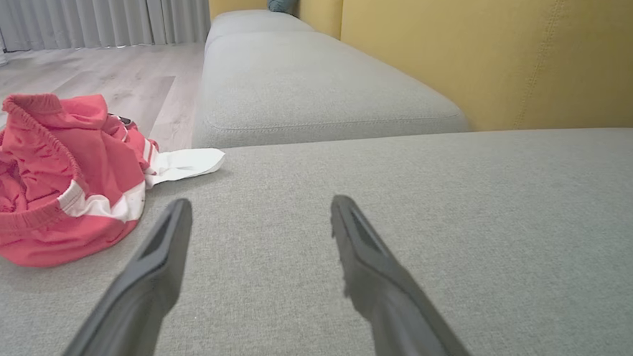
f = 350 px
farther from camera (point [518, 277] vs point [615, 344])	Point [518, 277].
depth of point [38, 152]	262 mm.
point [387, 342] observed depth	74 mm.
